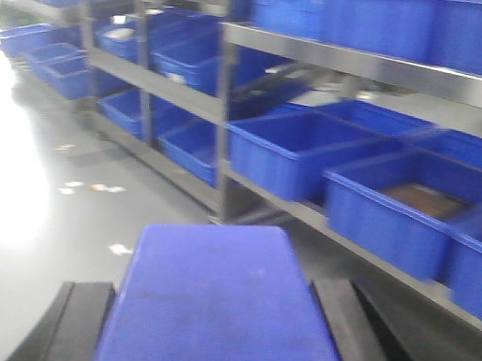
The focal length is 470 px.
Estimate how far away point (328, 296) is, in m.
0.12
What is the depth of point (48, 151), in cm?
285.7
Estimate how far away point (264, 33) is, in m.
1.38
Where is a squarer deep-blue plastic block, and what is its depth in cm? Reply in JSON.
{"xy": [212, 332], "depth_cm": 9.6}
